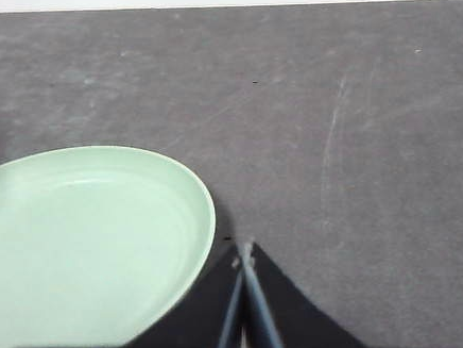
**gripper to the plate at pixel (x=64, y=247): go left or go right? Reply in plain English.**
The plate at pixel (x=64, y=247) is positioned to the gripper's left.

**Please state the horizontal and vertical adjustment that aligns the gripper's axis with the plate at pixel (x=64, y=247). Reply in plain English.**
The alignment correction needed for the plate at pixel (x=64, y=247) in the gripper's own frame is 4.5 in to the left and 3.5 in down.

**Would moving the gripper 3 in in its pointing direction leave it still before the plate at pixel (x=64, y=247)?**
Yes

